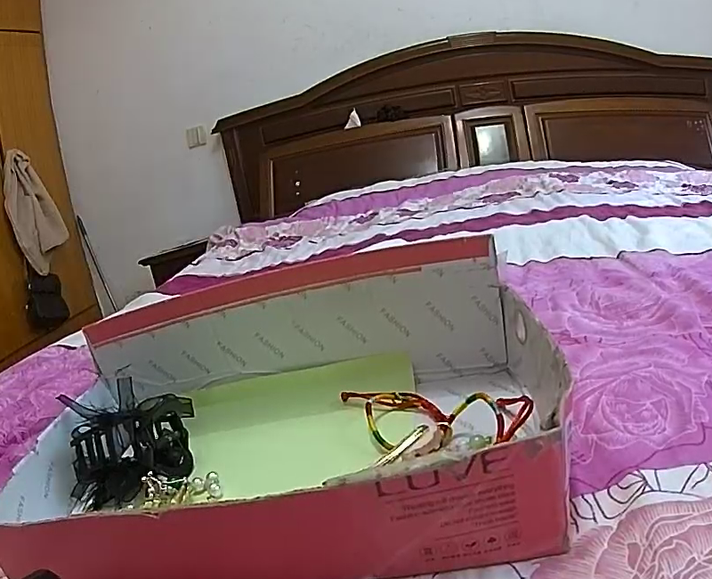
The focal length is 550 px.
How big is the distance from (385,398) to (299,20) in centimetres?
208.8

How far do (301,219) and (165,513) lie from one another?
1.434m

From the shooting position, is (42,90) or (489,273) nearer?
(489,273)

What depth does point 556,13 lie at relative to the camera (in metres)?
1.805

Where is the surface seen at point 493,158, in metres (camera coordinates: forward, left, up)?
(1.884, -0.469, 0.487)

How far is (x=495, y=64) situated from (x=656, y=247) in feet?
5.001

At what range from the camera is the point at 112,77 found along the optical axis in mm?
2220

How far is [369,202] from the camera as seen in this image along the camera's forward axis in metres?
1.589

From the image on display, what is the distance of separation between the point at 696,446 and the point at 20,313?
239.1 cm

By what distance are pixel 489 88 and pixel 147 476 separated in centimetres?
193.4

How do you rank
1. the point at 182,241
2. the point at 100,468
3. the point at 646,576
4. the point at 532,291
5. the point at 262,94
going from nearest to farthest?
1. the point at 646,576
2. the point at 100,468
3. the point at 532,291
4. the point at 262,94
5. the point at 182,241

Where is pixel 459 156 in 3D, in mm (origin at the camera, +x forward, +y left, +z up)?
(1909, -353, 490)

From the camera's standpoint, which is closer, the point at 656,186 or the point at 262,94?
the point at 656,186

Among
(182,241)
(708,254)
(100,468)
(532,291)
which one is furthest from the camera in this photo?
(182,241)

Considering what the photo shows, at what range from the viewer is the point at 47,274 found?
212.9 centimetres

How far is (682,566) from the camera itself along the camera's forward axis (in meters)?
0.136

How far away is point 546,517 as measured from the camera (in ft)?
0.535

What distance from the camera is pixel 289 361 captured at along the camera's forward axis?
335mm

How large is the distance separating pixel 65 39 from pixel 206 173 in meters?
1.116

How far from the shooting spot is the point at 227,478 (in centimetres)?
26.9

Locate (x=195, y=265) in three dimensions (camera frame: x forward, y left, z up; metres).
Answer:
(1.363, 0.408, 0.077)

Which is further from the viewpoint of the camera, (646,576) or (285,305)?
(285,305)

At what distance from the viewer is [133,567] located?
0.609 ft
